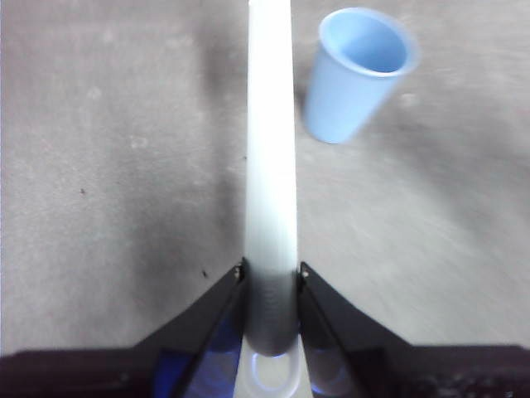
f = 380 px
Q: Tell me how wide the blue cup @ (365, 54) is.
A: 77 mm
